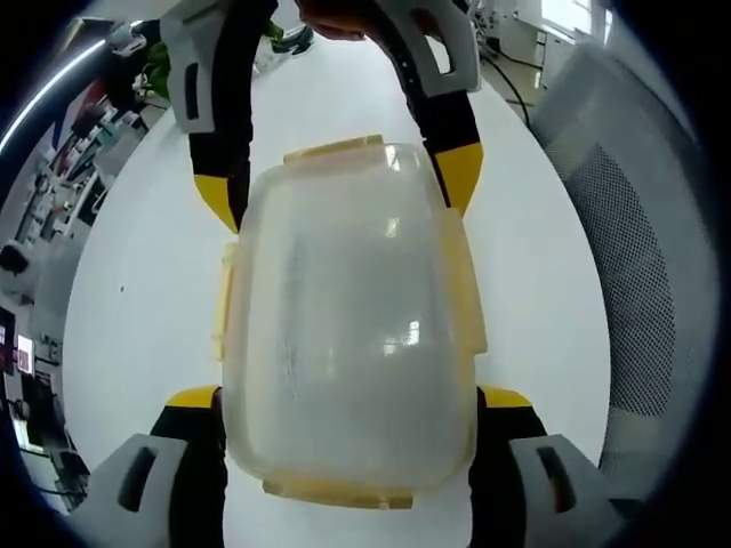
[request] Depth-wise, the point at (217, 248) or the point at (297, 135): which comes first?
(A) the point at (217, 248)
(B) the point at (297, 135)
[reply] A
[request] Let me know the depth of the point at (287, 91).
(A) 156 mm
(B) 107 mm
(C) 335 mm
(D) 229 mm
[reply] C
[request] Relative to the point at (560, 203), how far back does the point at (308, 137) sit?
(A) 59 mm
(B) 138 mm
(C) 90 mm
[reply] C
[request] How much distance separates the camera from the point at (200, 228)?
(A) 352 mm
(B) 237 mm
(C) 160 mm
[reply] B
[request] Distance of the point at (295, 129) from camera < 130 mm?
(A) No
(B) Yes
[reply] A
